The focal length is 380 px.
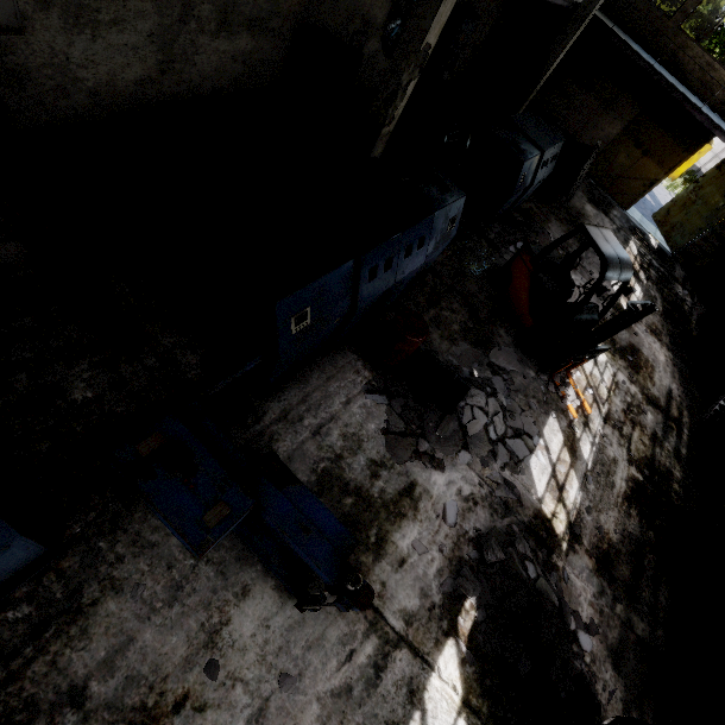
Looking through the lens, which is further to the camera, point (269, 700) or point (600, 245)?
point (600, 245)

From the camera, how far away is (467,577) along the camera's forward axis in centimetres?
535

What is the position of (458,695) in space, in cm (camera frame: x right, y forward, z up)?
(118, 462, -413)

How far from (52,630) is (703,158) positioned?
43617mm

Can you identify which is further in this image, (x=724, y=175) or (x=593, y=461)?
(x=724, y=175)

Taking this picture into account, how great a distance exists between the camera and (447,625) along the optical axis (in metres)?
4.98

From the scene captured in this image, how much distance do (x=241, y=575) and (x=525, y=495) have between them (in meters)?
4.87

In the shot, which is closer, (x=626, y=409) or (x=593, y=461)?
(x=593, y=461)

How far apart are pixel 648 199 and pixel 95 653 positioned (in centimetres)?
2879

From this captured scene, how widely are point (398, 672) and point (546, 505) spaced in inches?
150

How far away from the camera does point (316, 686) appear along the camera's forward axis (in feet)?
13.4

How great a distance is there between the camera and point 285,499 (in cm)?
337

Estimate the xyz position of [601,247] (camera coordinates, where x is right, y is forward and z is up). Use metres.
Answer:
(4.71, 7.46, 2.24)

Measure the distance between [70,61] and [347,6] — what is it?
627 centimetres

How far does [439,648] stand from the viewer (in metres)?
4.80

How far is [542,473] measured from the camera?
7080mm

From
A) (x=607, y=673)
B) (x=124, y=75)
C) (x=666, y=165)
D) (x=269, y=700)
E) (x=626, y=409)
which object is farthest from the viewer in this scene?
(x=666, y=165)

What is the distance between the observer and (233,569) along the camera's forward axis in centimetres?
431

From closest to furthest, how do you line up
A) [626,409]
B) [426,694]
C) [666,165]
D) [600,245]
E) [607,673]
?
[426,694]
[607,673]
[600,245]
[626,409]
[666,165]

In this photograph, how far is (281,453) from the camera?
5.21 metres

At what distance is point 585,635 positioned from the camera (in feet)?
18.9

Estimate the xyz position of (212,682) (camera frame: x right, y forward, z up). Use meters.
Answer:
(-1.50, 3.77, -3.21)

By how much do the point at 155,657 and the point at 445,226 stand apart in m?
7.47
